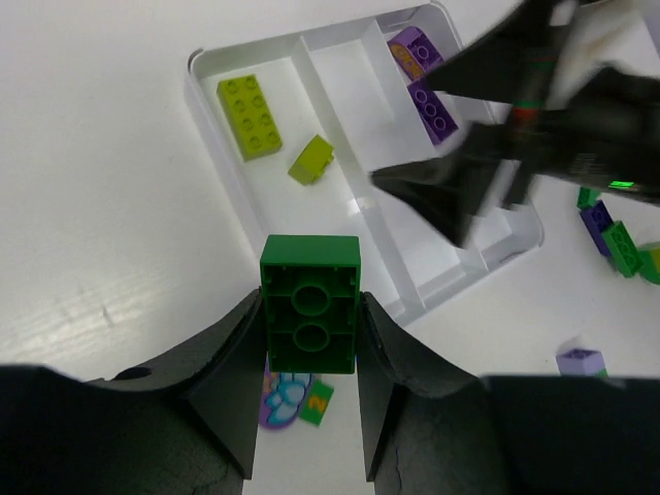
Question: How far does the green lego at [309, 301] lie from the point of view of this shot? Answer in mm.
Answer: 138

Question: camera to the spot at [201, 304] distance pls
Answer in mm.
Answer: 317

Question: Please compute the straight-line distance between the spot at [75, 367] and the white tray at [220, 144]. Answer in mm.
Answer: 190

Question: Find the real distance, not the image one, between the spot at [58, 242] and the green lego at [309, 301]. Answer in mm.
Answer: 241

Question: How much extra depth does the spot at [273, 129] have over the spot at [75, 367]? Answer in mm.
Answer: 53

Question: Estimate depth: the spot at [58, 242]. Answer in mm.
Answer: 287

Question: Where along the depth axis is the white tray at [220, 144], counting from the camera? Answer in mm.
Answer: 307

